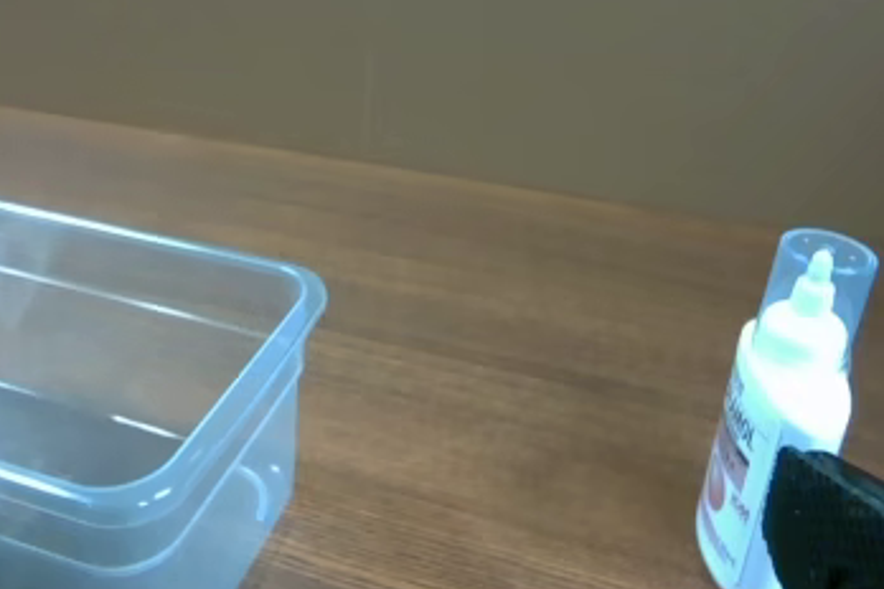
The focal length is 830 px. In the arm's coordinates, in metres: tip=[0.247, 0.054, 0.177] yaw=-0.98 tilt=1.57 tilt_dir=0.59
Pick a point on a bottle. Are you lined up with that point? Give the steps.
Bottle: at (788, 402)
Going straight down, the gripper lands: below the picture
Gap right in the picture ≈ 0.132 m
Gap up in the picture ≈ 0.141 m
Picture right, in the arm's axes = (cos(yaw), sin(yaw)) = (cos(-0.98), sin(-0.98)) = (0.557, -0.830)
Picture up, in the arm's axes = (-sin(yaw), cos(yaw)) = (0.830, 0.557)
Move = gap right × picture right + gap up × picture up = 0.132 × (0.557, -0.830) + 0.141 × (0.830, 0.557) = (0.191, -0.031) m
Target = tip + move = (0.247, 0.054) + (0.191, -0.031) = (0.438, 0.023) m
Distance to move = √(0.191² + (-0.031)²) = 0.193 m
Lined up (within 0.02 m)? 0.193 ≥ 0.02, so no
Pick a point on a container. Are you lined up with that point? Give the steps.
Container: at (115, 336)
Going straight down, the gripper lands: below the picture
Gap right in the picture ≈ -0.115 m
Gap up in the picture ≈ 0.223 m
Picture right, in the arm's axes = (cos(yaw), sin(yaw)) = (cos(-0.98), sin(-0.98)) = (0.557, -0.830)
Picture up, in the arm's axes = (-sin(yaw), cos(yaw)) = (0.830, 0.557)
Move = gap right × picture right + gap up × picture up = -0.115 × (0.557, -0.830) + 0.223 × (0.830, 0.557) = (0.121, 0.220) m
Target = tip + move = (0.247, 0.054) + (0.121, 0.220) = (0.368, 0.274) m
Distance to move = √(0.121² + 0.220²) = 0.251 m
Lined up (within 0.02 m)? 0.251 ≥ 0.02, so no
